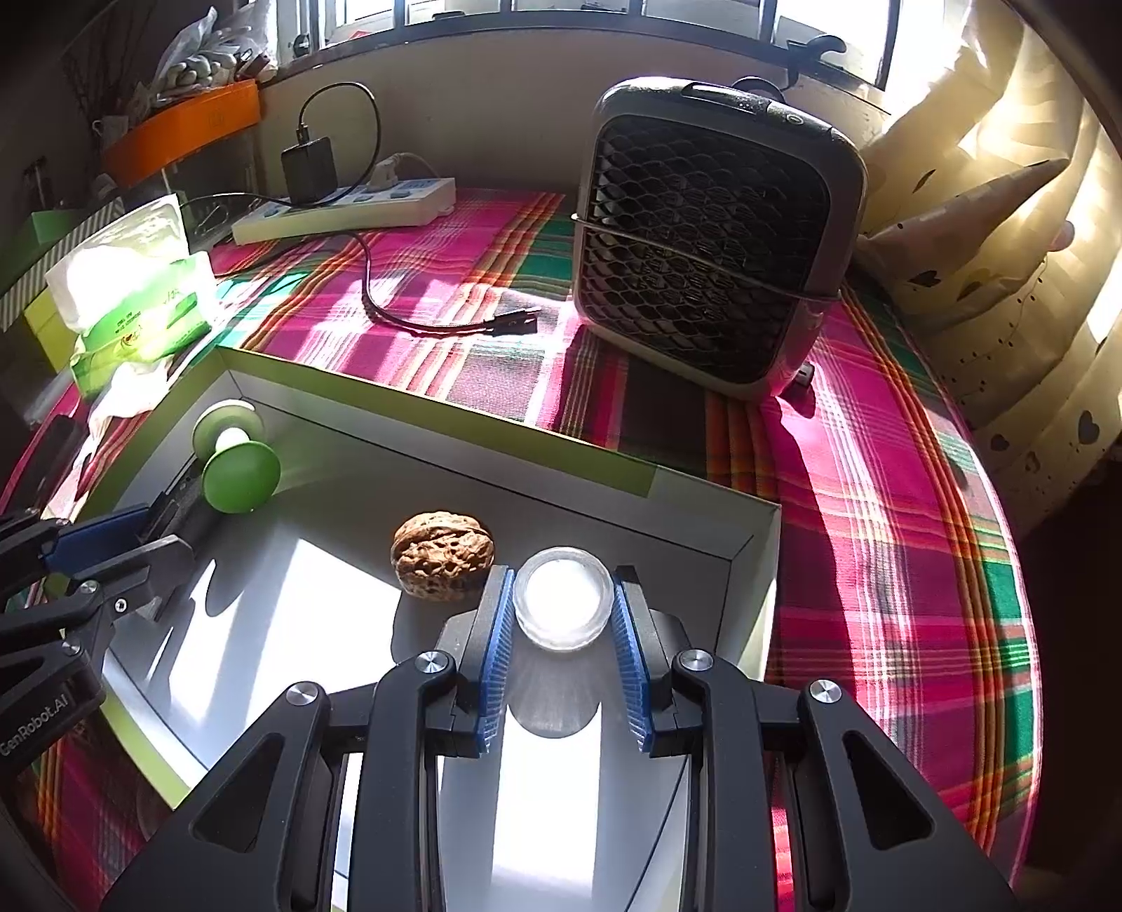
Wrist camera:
I'm curious how wide the walnut is. Round it. Say it as you would aloud.
Three centimetres.
How far back from the lens is the spool at column 228, row 438? Round it. Say it as you would aloud.
Thirteen centimetres.
Distance of the grey fan heater from the lens? Round it. Say it as you would aloud.
Thirteen centimetres.
The walnut is how far from the camera? Round it. Say it as you would aloud.
Eleven centimetres.
